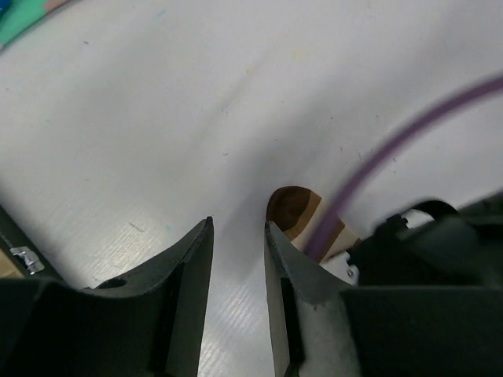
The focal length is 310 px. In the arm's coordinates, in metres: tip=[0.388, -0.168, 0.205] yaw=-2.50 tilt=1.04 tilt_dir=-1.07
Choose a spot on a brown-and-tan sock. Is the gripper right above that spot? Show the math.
Brown-and-tan sock: at (295, 207)
Spot straight below the gripper: (203, 231)
Error right in the picture ≈ 0.107 m
Error up in the picture ≈ 0.030 m
Picture right, in the arm's axes = (cos(yaw), sin(yaw)) = (cos(-2.50), sin(-2.50)) = (-0.801, -0.598)
Picture up, in the arm's axes = (-sin(yaw), cos(yaw)) = (0.598, -0.801)
Move = error right × picture right + error up × picture up = 0.107 × (-0.801, -0.598) + 0.030 × (0.598, -0.801) = (-0.068, -0.088) m
Goal = tip + move = (0.388, -0.168) + (-0.068, -0.088) = (0.320, -0.256) m
Length of the move = √((-0.068)² + (-0.088)²) = 0.111 m
Lined up (within 0.02 m)? 0.111 ≥ 0.02, so no
